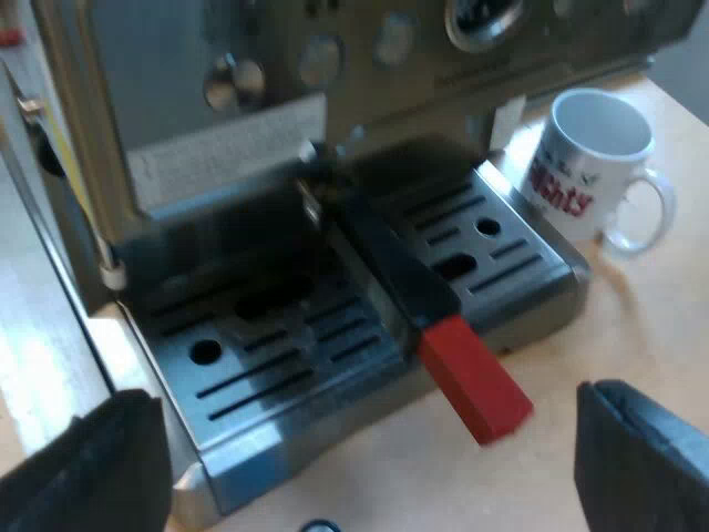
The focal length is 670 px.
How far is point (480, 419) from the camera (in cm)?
24.3
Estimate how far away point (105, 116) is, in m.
0.188
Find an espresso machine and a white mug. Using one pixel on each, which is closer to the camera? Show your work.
Espresso machine: pixel (205, 133), depth ≈ 21.1 cm
White mug: pixel (577, 187), depth ≈ 51.4 cm
Comparison: 21.1 < 51.4
Closer to the camera: espresso machine
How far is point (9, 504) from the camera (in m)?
0.080
